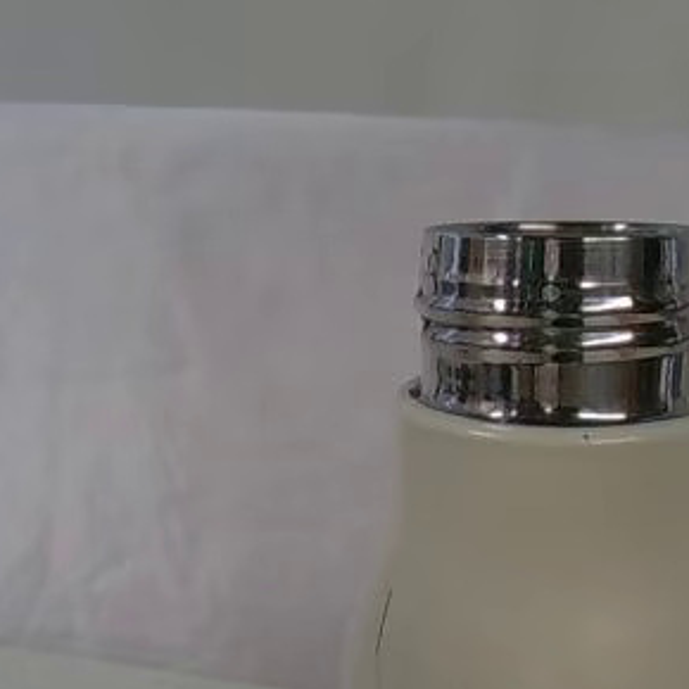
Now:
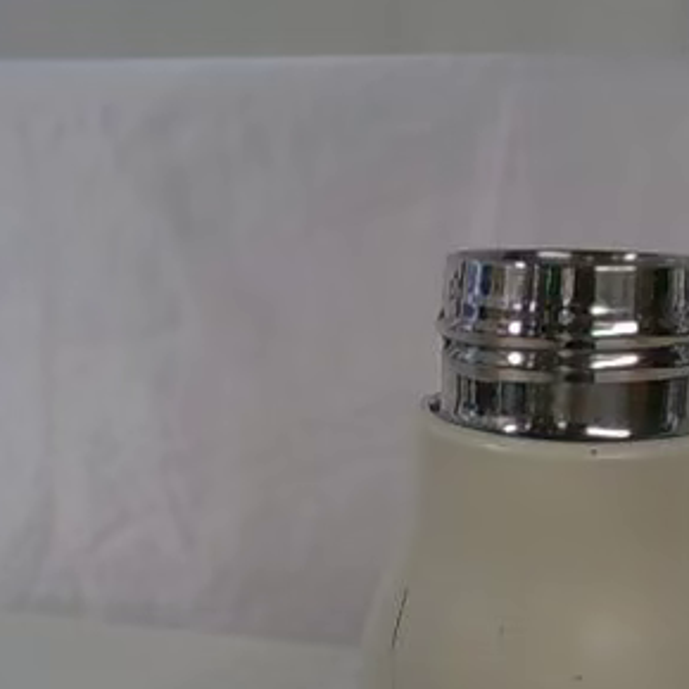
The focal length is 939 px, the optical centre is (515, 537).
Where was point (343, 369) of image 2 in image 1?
[344, 421]
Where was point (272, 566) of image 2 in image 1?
[265, 611]
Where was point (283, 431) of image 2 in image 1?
[283, 478]
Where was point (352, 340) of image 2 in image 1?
[355, 393]
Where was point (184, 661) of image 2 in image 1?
out of view
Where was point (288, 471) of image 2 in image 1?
[285, 518]
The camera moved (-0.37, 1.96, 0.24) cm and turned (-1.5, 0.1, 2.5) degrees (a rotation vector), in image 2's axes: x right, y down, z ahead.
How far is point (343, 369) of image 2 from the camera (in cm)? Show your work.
Same point in image 1: (344, 421)
Lens distortion: small
With the camera's turn undone = (344, 421) rotated by (1.5, -0.1, -2.5) degrees = (336, 404)
Parallax in y = 404 - 369 = 35 px
Pixels from centre = 404 - 537 = -133 px
Depth = (focal length * move down - pixels from centre * move ahead) / parallax = (939 * 1.96 - (-133) * 0.24) / 35 = (1840.44 - (-31.92)) / 35 = 1872.36 / 35 = 53.5 cm
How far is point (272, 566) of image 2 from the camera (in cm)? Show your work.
Same point in image 1: (265, 611)
Lens distortion: small
With the camera's turn undone = (265, 611) rotated by (1.5, -0.1, -2.5) degrees = (267, 597)
Parallax in y = 597 - 566 = 31 px
Pixels from centre = 597 - 537 = 60 px
Depth = (focal length * move down - pixels from centre * move ahead) / parallax = (939 * 1.96 - 60 * 0.24) / 31 = (1840.44 - 14.4) / 31 = 1826.04 / 31 = 58.9 cm
